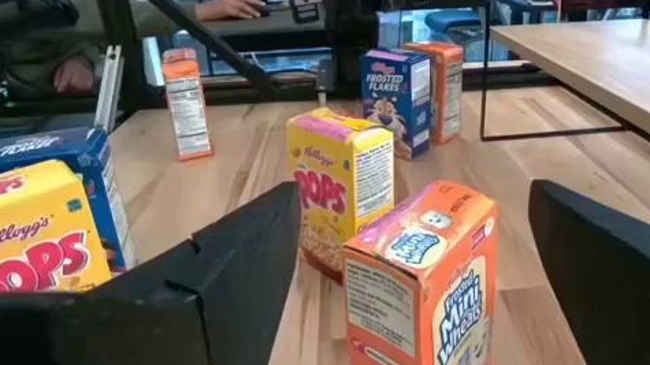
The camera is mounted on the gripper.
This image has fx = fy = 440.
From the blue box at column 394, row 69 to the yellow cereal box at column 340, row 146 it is 222 millimetres.
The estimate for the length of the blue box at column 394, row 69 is 129 millimetres.
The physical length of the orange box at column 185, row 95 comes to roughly 134 millimetres.
